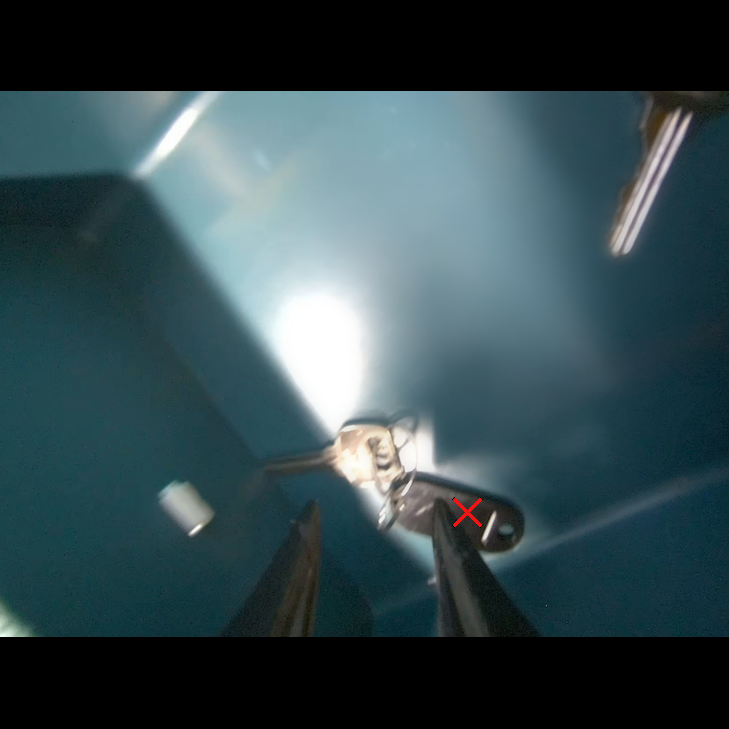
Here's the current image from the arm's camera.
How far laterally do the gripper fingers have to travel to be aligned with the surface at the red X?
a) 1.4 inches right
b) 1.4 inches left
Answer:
a)
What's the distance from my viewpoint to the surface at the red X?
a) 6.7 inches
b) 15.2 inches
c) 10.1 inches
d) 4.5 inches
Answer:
d)
